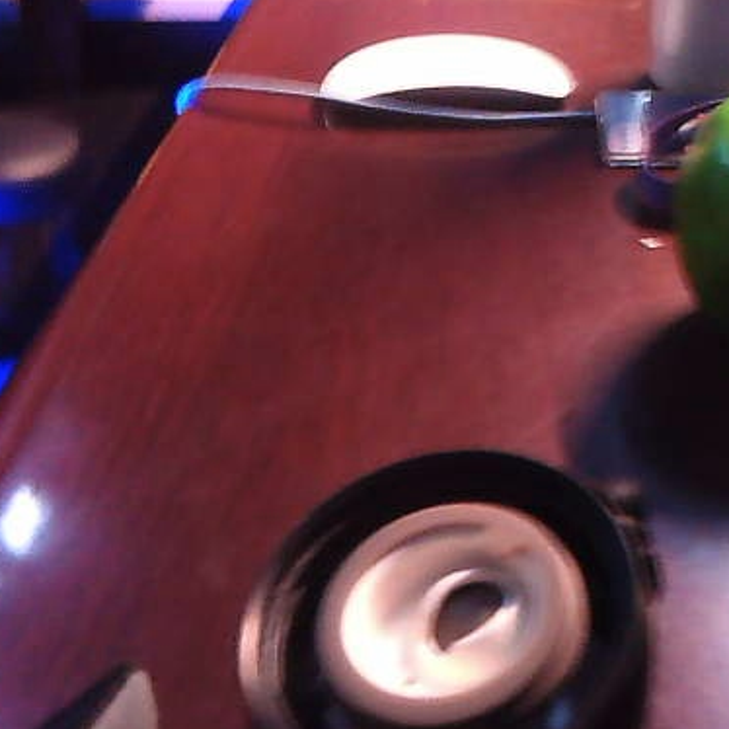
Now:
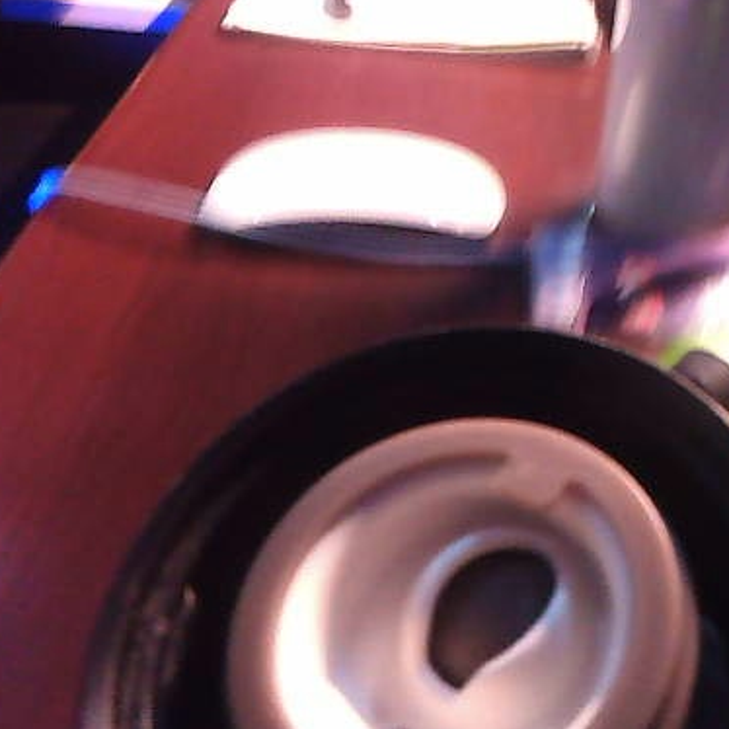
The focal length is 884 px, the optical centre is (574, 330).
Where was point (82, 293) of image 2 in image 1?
[236, 155]
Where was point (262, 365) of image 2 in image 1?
[389, 193]
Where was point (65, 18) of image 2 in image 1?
[148, 14]
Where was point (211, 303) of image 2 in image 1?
[340, 157]
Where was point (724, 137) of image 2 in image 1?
out of view
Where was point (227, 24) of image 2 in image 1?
out of view
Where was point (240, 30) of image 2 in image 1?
out of view
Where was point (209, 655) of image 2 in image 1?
on the gripper
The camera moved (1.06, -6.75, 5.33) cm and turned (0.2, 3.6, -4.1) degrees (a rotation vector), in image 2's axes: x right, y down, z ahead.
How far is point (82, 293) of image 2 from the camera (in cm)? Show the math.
In image 1: (236, 155)
Lens distortion: small
With the camera's turn undone = (236, 155) rotated by (-0.2, -3.6, 4.1) degrees = (185, 127)
Disparity in y = 127 - 293 = -166 px
Pixels from centre = 127 - 330 = -203 px
Depth = (focal length · move down - pixels from centre · move ahead) / disparity = (884 · (-6.75) - (-203) · 5.33) / (-166) = (-5967 - (-1081.99)) / (-166) = -4885.01 / (-166) = 29.4 cm
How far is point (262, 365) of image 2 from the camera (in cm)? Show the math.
In image 1: (389, 193)
Lens distortion: small
With the camera's turn undone = (389, 193) rotated by (-0.2, -3.6, 4.1) degrees = (341, 179)
Disparity in y = 179 - 365 = -186 px
Pixels from centre = 179 - 330 = -151 px
Depth = (focal length · move down - pixels from centre · move ahead) / disparity = (884 · (-6.75) - (-151) · 5.33) / (-186) = (-5967 - (-804.83)) / (-186) = -5162.17 / (-186) = 27.8 cm
